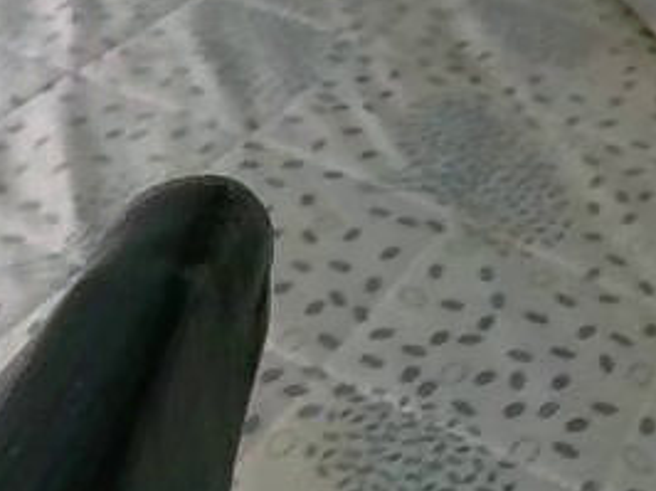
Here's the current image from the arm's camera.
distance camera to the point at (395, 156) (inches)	16.7
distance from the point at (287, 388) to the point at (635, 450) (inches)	4.4
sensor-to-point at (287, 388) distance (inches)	13.1
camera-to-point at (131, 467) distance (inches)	2.6
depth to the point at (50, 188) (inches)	16.1
